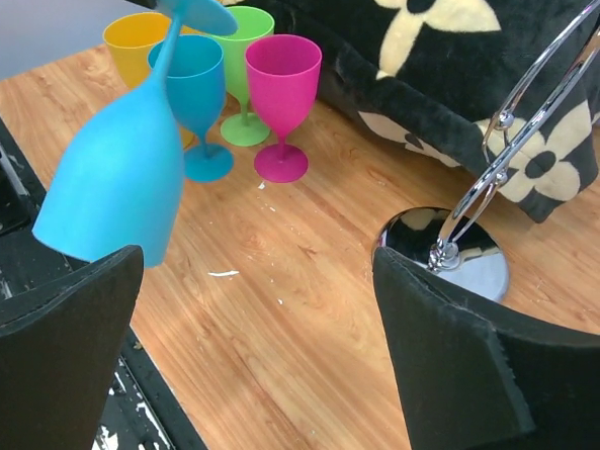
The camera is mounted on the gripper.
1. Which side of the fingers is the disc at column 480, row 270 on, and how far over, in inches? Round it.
Probably 9 inches right.
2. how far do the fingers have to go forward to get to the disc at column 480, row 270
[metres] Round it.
Estimated 0.14 metres.
